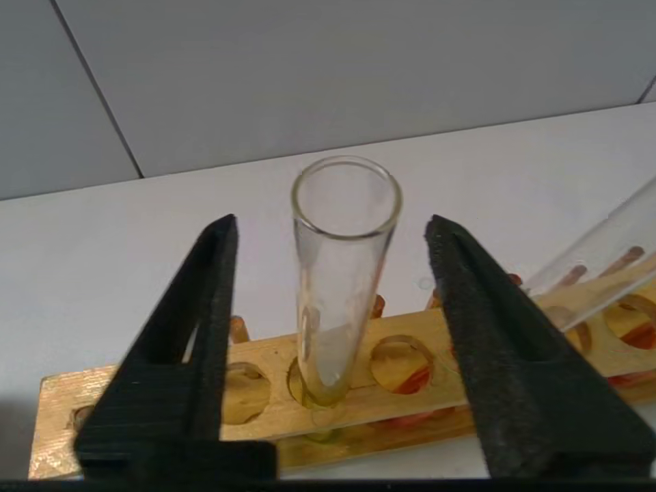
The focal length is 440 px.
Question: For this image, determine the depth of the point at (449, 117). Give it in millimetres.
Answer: Roughly 354 millimetres.

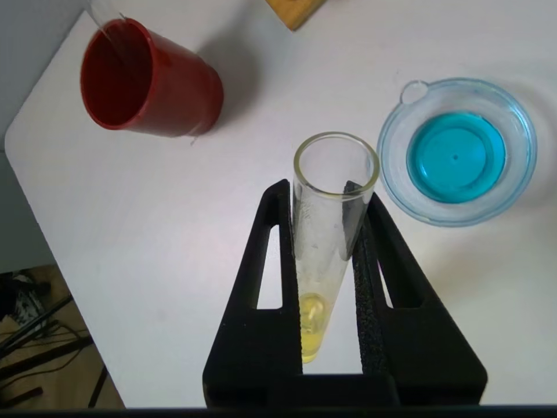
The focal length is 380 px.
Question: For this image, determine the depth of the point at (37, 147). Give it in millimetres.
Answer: Roughly 481 millimetres.

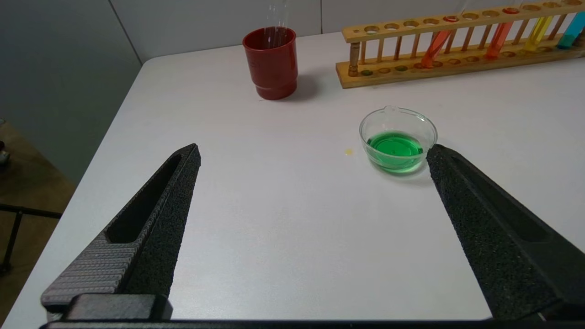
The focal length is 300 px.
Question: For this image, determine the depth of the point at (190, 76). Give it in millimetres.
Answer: Roughly 556 millimetres.

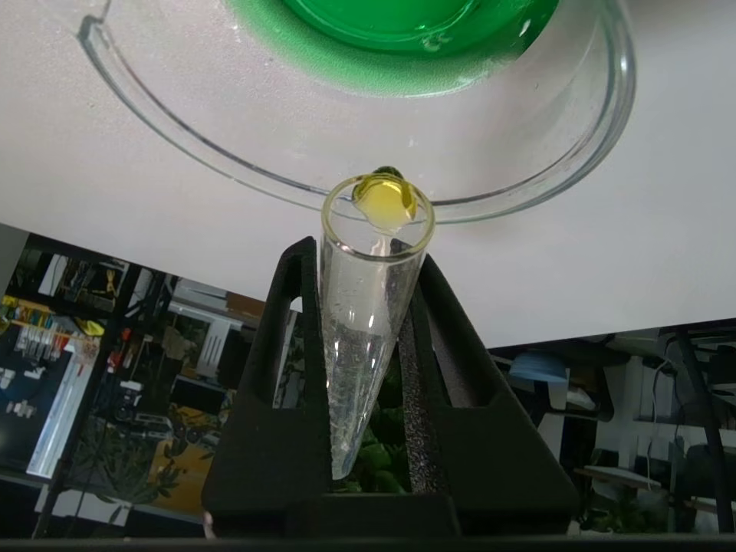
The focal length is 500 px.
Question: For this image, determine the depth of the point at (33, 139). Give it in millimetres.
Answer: Roughly 231 millimetres.

